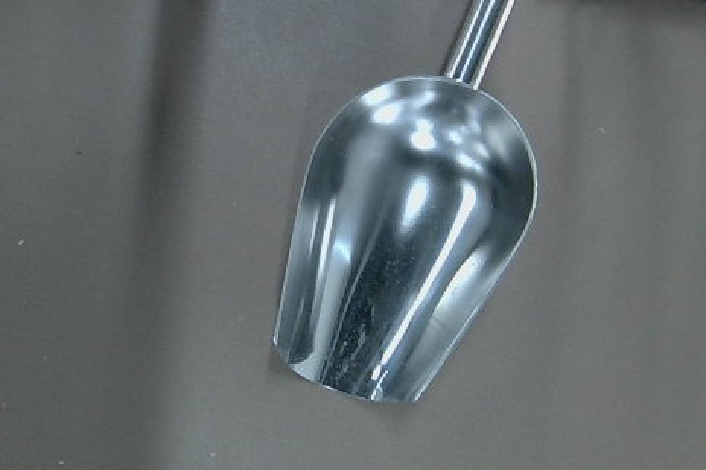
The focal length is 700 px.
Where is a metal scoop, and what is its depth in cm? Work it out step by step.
Position in the image: (408, 245)
Edges: (362, 93), (538, 181)
Size in the image = sqrt((538 - 362)**2 + (181 - 93)**2) = 197 px
Real size ~ 8.4 cm
Depth = focal length * real size / size in the image = 700 * 8.4 / 197 = 29.8 cm
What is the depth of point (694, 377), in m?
0.342
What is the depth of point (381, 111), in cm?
30.1
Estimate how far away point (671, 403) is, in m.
0.340
